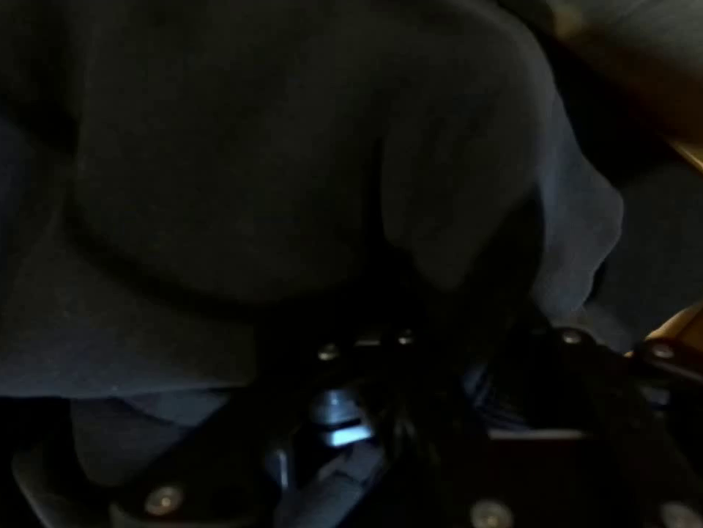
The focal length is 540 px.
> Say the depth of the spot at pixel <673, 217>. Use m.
Looks like 0.372 m.
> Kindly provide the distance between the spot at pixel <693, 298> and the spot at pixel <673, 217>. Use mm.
Just about 73 mm.
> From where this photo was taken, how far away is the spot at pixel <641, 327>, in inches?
About 15.9 in.
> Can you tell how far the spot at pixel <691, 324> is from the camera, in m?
It's roughly 0.415 m from the lens.
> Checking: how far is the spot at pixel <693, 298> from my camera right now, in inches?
About 15.7 in from the camera.
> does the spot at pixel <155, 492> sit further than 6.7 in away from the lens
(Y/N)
N
